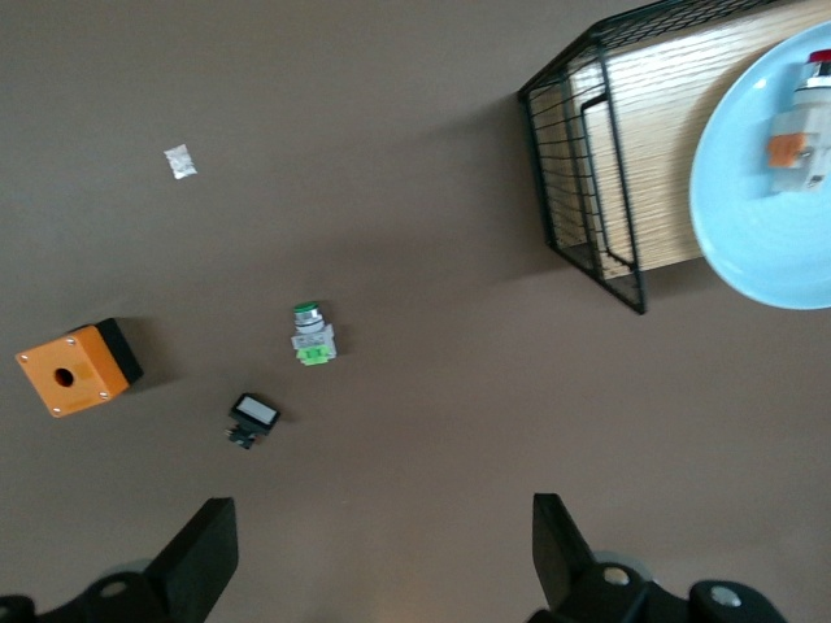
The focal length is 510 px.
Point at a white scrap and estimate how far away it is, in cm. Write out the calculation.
Pixel: (181, 161)
Edge pixels: (174, 147), (186, 177)
Apparent span = √((186 − 174)² + (177 − 147)²) = 32 px
True span ≈ 3.2 cm
Depth = focal length × true span ÷ apparent span = 510 × 3.2 ÷ 32 = 51.0 cm
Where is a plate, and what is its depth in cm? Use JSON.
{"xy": [758, 214], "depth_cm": 35.3}
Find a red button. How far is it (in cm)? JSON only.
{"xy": [803, 123], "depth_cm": 32.3}
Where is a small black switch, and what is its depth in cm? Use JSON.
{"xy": [252, 418], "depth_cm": 56.6}
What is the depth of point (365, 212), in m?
0.525
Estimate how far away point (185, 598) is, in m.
0.117
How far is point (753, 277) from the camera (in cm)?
36.1
